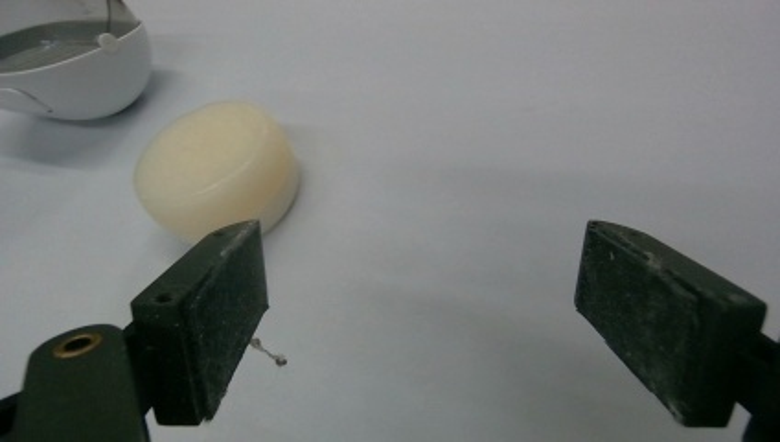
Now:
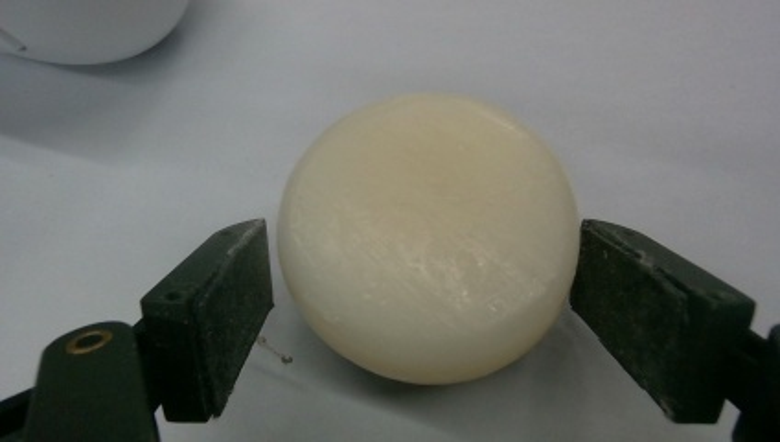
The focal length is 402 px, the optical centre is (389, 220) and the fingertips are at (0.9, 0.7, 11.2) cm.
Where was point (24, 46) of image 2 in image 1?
[51, 109]
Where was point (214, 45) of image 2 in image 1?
[161, 102]
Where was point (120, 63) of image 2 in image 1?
[107, 119]
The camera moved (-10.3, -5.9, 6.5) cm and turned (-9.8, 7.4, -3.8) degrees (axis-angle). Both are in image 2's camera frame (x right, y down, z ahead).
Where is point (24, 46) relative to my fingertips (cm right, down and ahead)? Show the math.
In image 1: (51, 109)
Lens distortion: small
Corrected for the turn = (51, 109) rotated by (9.8, -7.4, 3.8) degrees = (-69, -21)
Shift in x = -69 - 24 = -93 px
Pixels from centre = -69 - 389 = -458 px
Depth = (focal length * move right - pixels from centre * move ahead) / shift = (402 * (-10.3) - (-458) * 6.5) / (-93) = (-4140.6 - (-2977)) / (-93) = -1163.6 / (-93) = 12.5 cm
Right of the camera = (x - centre x) * depth / focal length = (24 - 389) * 12.5 / 402 = -11.3 cm
Down from the camera = (y - centre y) * depth / focal length = (46 - 220) * 12.5 / 402 = -5.4 cm
Offset = (right, down, depth) - fingertips = (-11.3, -5.4, 12.5) - (0.9, 0.7, 11.2) = (-12.2, -6.1, 1.3) cm
Between the fingers? no
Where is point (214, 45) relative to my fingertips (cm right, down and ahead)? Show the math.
In image 1: (161, 102)
Lens distortion: small
Corrected for the turn = (161, 102) rotated by (9.8, -7.4, 3.8) degrees = (77, -13)
Shift in x = 77 - 214 = -137 px
Pixels from centre = 77 - 389 = -312 px
Depth = (focal length * move right - pixels from centre * move ahead) / shift = (402 * (-10.3) - (-312) * 6.5) / (-137) = (-4140.6 - (-2028)) / (-137) = -2112.6 / (-137) = 15.4 cm
Right of the camera = (x - centre x) * depth / focal length = (214 - 389) * 15.4 / 402 = -6.7 cm
Down from the camera = (y - centre y) * depth / focal length = (45 - 220) * 15.4 / 402 = -6.7 cm
Offset = (right, down, depth) - fingertips = (-6.7, -6.7, 15.4) - (0.9, 0.7, 11.2) = (-7.6, -7.4, 4.2) cm
Between the fingers? no
